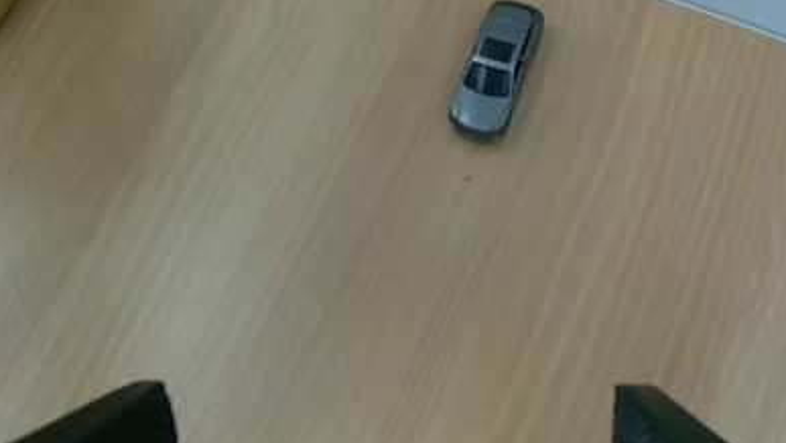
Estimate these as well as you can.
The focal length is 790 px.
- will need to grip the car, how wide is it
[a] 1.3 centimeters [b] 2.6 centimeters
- b
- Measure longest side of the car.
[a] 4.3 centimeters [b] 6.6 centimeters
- b
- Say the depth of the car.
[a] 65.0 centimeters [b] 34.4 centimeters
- b
